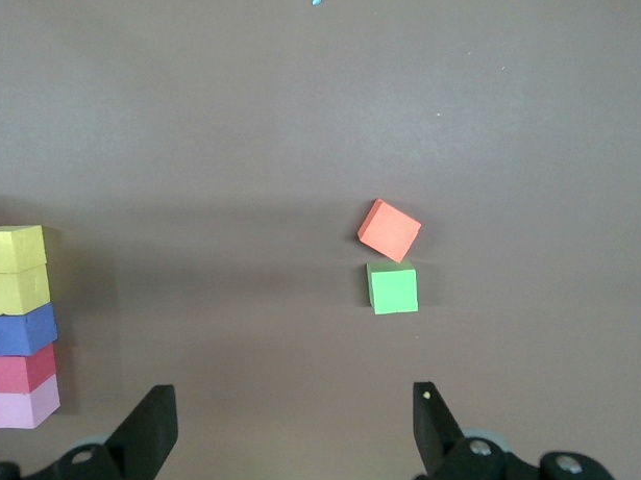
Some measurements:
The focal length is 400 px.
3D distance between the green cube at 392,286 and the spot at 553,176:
27.5 cm
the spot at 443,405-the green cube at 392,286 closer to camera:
The spot at 443,405
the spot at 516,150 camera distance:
55.2 cm
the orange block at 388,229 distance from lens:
52.1 cm
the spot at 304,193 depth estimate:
57.8 cm
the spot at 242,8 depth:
53.5 cm
